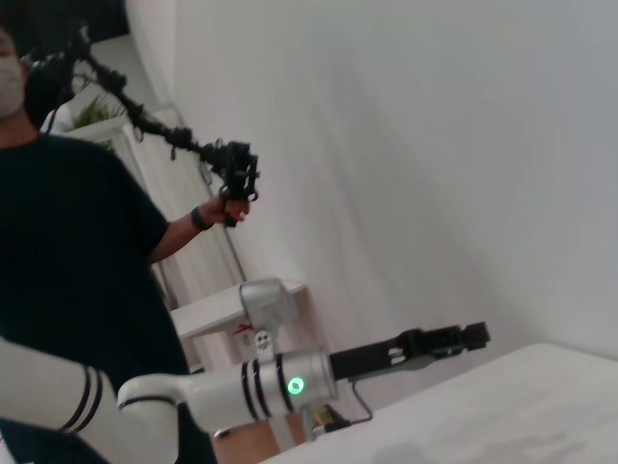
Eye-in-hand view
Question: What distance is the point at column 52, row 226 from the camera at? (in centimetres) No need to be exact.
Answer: 113 cm or so.

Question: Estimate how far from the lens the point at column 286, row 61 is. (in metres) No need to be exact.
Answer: Roughly 1.42 m from the viewpoint.

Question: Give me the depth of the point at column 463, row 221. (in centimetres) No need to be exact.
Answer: Around 94 cm.

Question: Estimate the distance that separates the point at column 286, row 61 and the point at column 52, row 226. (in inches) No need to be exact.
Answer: Roughly 26 in.

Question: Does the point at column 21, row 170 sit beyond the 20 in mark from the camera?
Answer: Yep

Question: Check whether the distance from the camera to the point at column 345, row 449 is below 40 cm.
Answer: Nope

